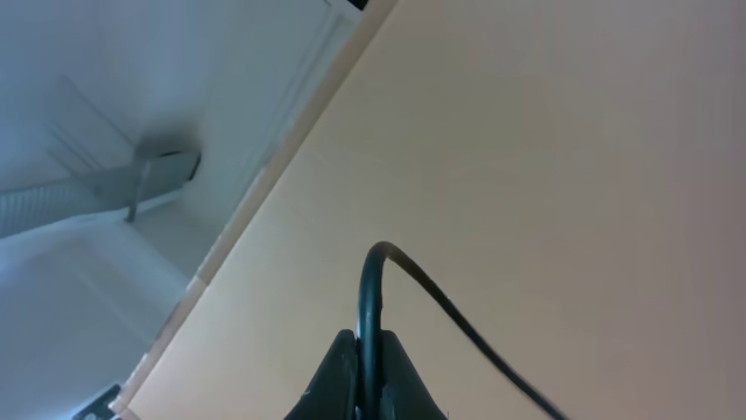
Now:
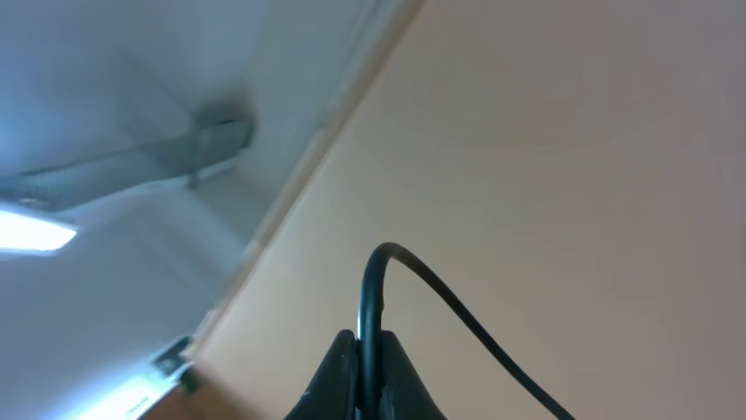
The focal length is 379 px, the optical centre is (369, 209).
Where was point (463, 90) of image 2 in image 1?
[401, 131]
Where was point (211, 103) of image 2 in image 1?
[155, 133]
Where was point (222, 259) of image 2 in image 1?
[160, 297]
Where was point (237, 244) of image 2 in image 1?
[176, 281]
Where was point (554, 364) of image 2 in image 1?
[492, 393]
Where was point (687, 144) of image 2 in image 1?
[593, 184]
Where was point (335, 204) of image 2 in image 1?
[279, 239]
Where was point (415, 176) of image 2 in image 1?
[358, 211]
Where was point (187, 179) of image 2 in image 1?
[124, 211]
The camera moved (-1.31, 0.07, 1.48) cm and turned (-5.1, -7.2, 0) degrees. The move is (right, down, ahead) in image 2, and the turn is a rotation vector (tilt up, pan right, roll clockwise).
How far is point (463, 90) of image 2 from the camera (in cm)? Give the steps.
Match in image 1: (401, 131)
Lens distortion: small
Without the rotation = (401, 131) rotated by (5.1, 7.2, 0) degrees = (451, 93)
Parallax in x = 451 − 463 = -12 px
Pixels from centre = 451 − 369 = 82 px
Depth = (focal length × move right − pixels from centre × move ahead) / parallax = (379 × (-1.31) − 82 × 1.48) / (-12) = (-496.49 − 121.36) / (-12) = -617.85 / (-12) = 51.5 cm
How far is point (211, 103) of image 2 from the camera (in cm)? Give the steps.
Match in image 1: (155, 133)
Lens distortion: small
Without the rotation = (155, 133) rotated by (5.1, 7.2, 0) degrees = (210, 103)
Parallax in x = 210 − 211 = -1 px, too small to triangulate
Estimated depth ≈ 256.4 cm
